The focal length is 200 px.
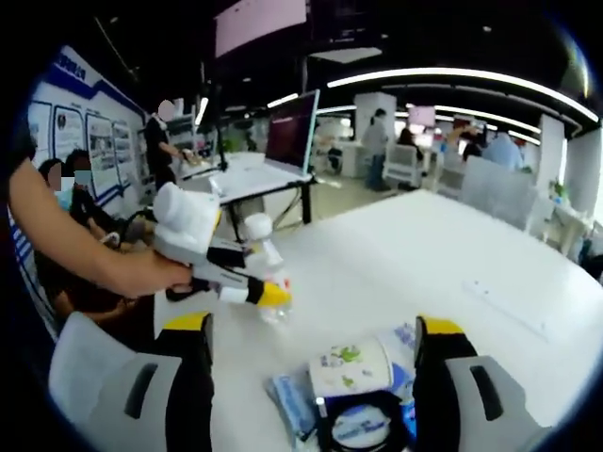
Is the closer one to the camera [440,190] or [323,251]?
[323,251]

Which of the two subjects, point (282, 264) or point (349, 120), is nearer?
point (282, 264)

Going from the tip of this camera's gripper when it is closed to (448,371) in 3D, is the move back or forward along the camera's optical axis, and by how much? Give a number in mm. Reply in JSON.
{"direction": "back", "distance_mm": 80}

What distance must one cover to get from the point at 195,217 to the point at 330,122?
5.315 metres

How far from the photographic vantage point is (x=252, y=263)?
24.1 cm

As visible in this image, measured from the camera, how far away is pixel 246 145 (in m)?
4.683

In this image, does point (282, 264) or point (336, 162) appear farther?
point (336, 162)

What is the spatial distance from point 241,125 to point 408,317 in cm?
552.3

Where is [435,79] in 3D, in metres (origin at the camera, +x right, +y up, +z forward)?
(3.017, 3.639, 3.061)

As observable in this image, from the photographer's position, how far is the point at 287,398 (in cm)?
16.8

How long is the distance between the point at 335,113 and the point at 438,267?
563.0cm

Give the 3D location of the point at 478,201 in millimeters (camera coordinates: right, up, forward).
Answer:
(953, 163, 835)

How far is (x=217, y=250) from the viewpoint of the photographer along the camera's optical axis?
9.75 inches

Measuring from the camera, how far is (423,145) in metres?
2.775

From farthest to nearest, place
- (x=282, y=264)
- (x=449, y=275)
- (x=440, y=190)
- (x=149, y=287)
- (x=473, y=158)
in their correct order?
(x=440, y=190), (x=473, y=158), (x=449, y=275), (x=282, y=264), (x=149, y=287)

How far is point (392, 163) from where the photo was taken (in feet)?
8.676

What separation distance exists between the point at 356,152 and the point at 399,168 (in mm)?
1398

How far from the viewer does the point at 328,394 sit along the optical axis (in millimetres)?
157

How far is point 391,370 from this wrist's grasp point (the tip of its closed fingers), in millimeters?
117

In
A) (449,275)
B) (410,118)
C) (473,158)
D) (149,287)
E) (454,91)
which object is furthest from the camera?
(454,91)

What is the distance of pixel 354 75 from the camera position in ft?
11.635

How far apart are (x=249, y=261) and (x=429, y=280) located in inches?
14.00

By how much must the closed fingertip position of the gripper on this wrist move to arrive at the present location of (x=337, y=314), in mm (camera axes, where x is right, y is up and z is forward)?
(33, -86, 180)

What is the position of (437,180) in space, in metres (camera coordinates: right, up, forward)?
(1.438, 0.561, 1.892)

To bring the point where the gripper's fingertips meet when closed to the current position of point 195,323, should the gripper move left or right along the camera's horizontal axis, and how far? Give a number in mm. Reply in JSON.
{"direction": "left", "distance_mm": 71}

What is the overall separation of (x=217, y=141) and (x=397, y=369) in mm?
1538

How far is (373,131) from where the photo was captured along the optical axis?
9.606 feet
